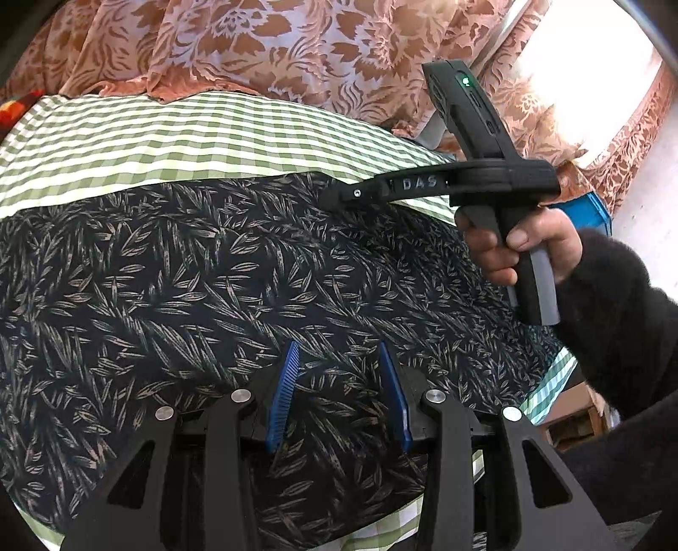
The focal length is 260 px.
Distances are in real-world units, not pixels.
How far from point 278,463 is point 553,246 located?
8.63 inches

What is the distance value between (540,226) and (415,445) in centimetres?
16.6

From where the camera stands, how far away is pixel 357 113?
0.46 m

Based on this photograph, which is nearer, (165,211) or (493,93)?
(165,211)

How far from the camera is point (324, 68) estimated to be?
34.9cm

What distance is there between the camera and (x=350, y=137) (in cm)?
36.3

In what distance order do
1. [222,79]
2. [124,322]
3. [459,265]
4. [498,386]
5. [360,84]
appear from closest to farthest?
[124,322]
[498,386]
[459,265]
[222,79]
[360,84]

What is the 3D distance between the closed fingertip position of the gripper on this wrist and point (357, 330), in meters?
0.02

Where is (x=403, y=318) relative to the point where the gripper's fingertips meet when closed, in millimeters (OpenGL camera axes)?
(43, 12, -39)

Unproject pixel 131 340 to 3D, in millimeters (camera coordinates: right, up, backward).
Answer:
(-85, -24, -80)

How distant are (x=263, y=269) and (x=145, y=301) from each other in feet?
0.22

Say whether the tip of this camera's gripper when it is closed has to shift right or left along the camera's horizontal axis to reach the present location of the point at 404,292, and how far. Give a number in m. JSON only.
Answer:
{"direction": "right", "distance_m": 0.047}

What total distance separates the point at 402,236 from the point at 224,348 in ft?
0.57

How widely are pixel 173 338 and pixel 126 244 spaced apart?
0.07 m

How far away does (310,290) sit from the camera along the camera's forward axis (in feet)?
0.49

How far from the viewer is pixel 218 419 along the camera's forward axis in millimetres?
61

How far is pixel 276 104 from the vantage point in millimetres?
337

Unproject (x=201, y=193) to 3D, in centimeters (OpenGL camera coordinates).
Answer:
(-9.3, 6.0, -15.2)

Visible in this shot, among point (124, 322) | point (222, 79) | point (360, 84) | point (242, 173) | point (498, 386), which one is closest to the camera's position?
point (124, 322)

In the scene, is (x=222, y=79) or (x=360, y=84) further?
(x=360, y=84)

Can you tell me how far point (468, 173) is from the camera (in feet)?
0.43

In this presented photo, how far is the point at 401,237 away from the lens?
8.77 inches

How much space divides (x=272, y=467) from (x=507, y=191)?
0.601ft

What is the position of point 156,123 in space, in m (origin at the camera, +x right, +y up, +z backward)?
(-0.207, 0.181, -0.200)

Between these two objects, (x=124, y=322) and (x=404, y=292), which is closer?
(x=124, y=322)

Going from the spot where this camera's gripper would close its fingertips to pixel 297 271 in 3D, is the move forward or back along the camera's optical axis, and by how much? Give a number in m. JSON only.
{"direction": "forward", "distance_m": 0.022}

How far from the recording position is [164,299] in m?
0.10
